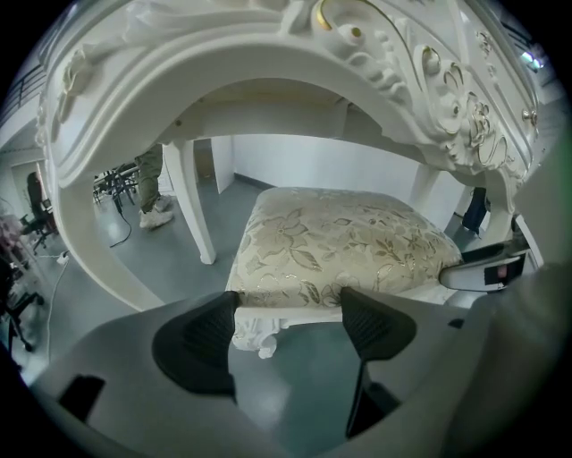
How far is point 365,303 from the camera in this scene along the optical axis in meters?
0.062

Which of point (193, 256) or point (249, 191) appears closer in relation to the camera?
point (193, 256)

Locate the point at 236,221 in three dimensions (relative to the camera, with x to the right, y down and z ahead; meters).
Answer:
(-0.325, -0.029, 0.864)

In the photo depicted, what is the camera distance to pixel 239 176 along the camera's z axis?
1.456 meters

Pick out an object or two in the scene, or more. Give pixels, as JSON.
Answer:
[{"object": "stool", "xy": [349, 241]}, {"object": "white ornate dressing table", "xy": [384, 63]}]

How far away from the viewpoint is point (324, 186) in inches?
36.98

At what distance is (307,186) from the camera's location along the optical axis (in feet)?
3.355

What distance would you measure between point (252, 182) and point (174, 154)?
112.0cm

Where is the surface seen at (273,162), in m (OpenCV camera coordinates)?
(-0.110, -0.563, 1.128)

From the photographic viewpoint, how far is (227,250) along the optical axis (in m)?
0.660

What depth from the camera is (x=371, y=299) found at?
61mm

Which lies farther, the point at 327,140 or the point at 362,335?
the point at 327,140

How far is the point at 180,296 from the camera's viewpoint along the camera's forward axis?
0.439 meters

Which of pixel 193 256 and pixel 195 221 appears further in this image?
pixel 193 256

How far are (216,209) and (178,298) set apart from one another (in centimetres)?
69.2

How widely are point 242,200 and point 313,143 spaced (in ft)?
2.327

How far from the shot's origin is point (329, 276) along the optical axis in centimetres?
9.4

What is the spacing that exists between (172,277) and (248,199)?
2.632 feet
